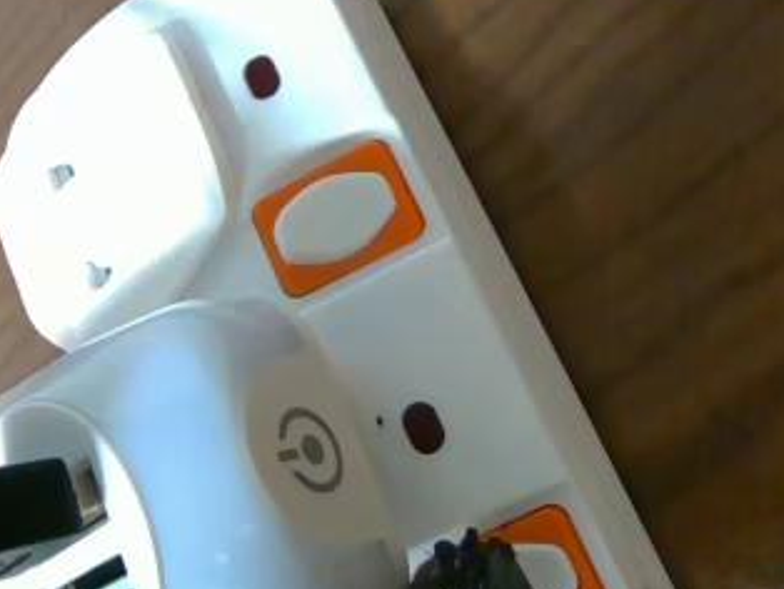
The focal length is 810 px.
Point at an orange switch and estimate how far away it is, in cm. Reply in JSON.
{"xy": [338, 220], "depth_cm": 11.1}
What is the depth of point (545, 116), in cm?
12.0
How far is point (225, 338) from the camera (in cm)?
8.6
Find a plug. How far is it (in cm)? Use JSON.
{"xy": [111, 205], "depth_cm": 12.3}
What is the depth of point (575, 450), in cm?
10.7
